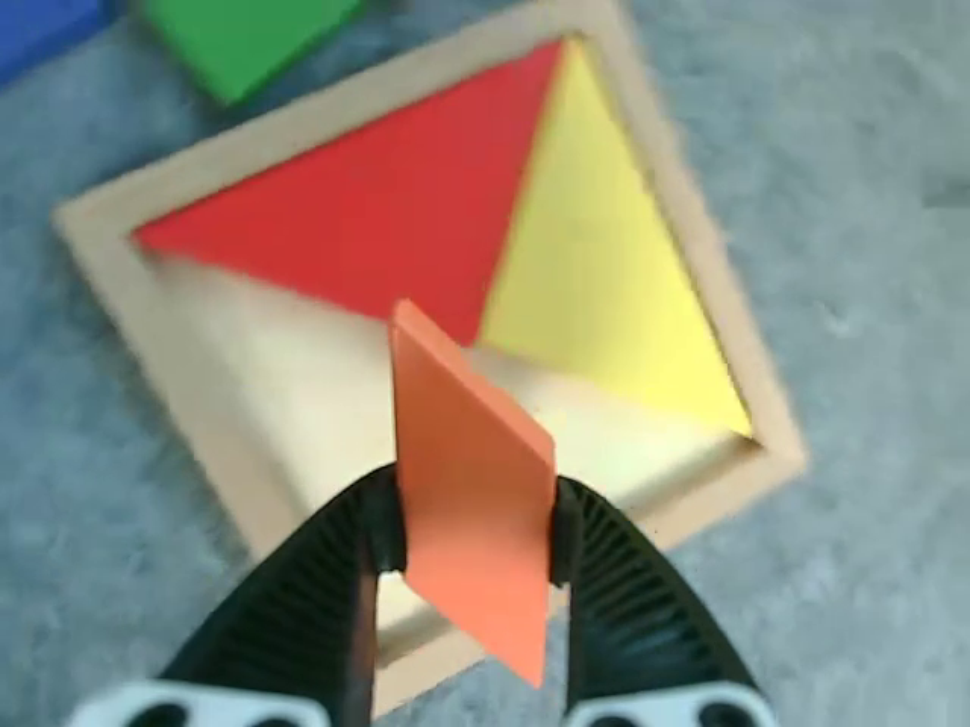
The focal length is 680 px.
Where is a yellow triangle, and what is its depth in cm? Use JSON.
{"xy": [599, 290], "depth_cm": 15.2}
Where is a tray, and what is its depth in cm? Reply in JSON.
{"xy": [106, 258], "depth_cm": 13.1}
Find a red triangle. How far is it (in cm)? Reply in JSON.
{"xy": [381, 212], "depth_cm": 14.1}
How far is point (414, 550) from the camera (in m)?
0.117
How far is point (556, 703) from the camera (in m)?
0.168
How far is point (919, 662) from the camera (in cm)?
19.1
